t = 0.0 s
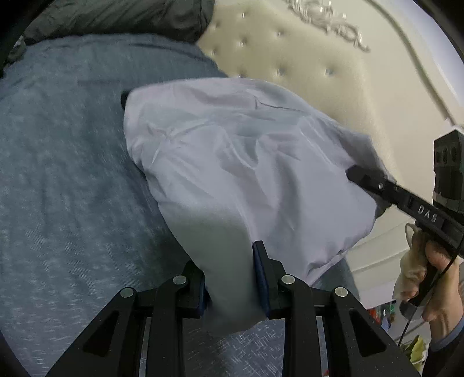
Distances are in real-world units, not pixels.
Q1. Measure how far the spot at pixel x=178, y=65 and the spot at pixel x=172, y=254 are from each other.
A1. 51.0 cm.

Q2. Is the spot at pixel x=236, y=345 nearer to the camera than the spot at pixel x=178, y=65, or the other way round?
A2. The spot at pixel x=236, y=345.

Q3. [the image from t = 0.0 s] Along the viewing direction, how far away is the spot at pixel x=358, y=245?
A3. 38.3 cm.

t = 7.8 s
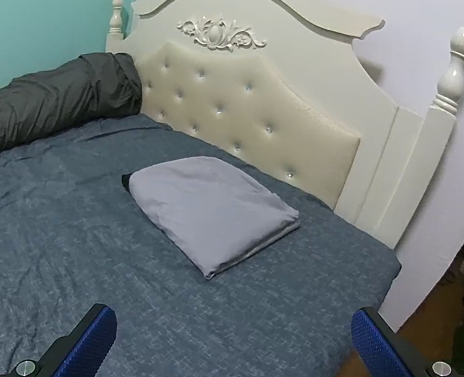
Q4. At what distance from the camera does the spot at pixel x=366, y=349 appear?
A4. 9.2 cm.

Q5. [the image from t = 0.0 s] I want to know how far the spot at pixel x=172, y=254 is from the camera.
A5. 19.3 cm.

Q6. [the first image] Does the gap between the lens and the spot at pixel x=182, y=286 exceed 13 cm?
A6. No.

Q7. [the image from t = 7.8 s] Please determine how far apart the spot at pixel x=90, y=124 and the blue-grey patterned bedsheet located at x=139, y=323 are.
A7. 91.8 cm.

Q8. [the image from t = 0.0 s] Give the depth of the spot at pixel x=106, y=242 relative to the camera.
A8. 16.4 cm.

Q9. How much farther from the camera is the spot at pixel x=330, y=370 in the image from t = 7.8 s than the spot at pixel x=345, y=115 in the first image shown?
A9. 6.7 cm.

